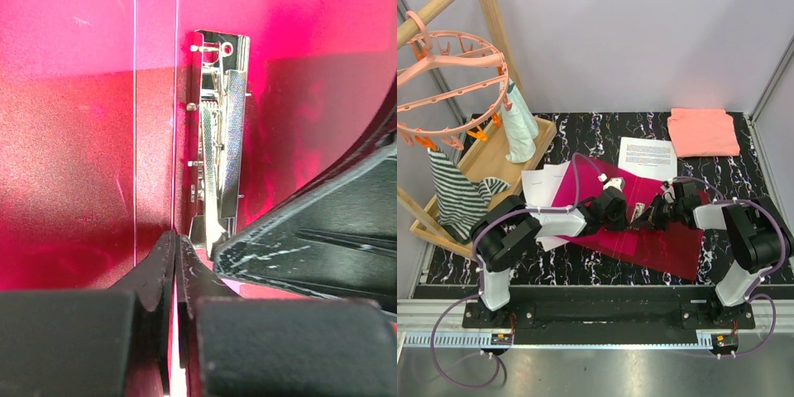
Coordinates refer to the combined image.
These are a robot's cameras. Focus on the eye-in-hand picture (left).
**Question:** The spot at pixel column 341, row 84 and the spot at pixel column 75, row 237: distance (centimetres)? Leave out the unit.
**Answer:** 16.7

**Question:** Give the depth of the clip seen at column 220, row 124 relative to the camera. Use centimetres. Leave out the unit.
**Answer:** 15.0

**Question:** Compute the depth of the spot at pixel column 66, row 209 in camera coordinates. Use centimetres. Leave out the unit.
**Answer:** 12.7

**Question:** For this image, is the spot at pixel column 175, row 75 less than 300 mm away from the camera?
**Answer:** yes

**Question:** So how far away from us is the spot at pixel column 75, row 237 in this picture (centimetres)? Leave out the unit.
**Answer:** 13.0

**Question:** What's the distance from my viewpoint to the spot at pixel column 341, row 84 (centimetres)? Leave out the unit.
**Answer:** 19.0

